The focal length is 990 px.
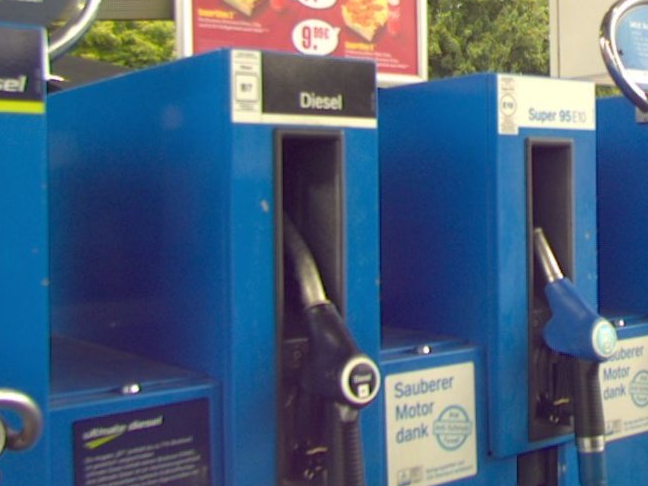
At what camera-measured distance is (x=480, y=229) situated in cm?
211

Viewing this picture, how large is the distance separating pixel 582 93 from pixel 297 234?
58 cm

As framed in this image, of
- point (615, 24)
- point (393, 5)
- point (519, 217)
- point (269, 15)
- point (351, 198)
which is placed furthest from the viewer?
point (351, 198)

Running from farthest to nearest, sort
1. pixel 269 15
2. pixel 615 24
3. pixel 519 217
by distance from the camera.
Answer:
1. pixel 519 217
2. pixel 615 24
3. pixel 269 15

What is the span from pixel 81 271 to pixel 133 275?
0.41 ft

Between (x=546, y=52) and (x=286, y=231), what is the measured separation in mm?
638

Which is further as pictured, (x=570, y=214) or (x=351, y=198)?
(x=351, y=198)

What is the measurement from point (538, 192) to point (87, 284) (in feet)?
3.72

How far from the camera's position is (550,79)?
1.51 metres

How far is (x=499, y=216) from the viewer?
2.07 meters

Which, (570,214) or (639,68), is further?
(570,214)

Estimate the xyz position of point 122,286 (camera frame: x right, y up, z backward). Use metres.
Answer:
(-0.46, -0.10, -2.49)

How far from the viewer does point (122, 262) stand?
8.14ft

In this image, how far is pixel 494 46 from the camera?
1604 mm

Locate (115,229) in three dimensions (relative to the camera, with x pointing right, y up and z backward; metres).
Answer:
(-0.45, 0.03, -2.34)

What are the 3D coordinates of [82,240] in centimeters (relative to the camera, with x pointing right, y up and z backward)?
(-51, 1, -230)

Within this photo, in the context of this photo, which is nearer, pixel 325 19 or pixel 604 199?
pixel 325 19

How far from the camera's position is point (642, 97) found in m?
1.60

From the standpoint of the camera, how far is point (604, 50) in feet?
5.53

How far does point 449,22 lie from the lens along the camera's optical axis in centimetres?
169

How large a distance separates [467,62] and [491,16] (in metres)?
0.08

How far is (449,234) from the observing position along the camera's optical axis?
2.16 meters

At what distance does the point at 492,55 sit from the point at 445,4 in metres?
0.11
